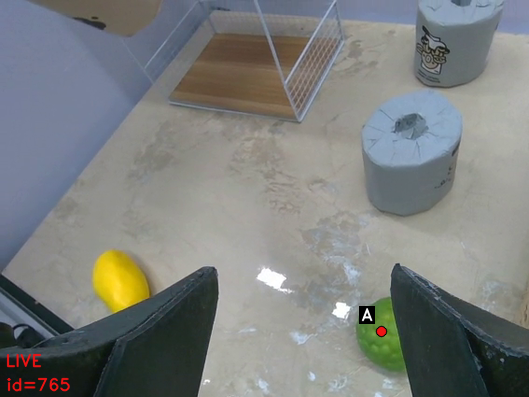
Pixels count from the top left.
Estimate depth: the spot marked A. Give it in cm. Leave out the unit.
35.7
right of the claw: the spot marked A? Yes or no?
Yes.
